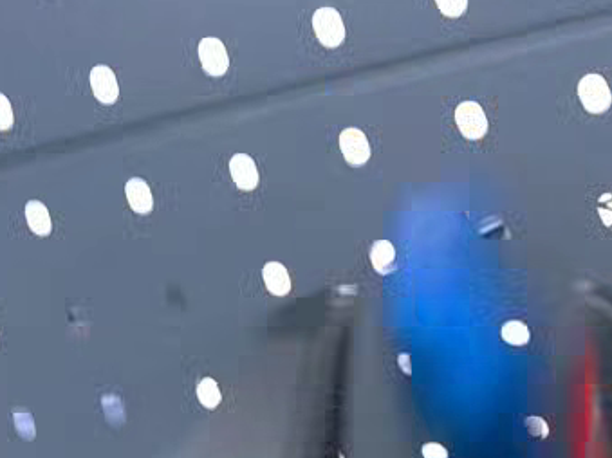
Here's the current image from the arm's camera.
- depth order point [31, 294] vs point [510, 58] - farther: point [31, 294]
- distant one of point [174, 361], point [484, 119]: point [174, 361]
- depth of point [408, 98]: 13 cm
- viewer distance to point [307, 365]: 8 cm
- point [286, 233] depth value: 14 cm
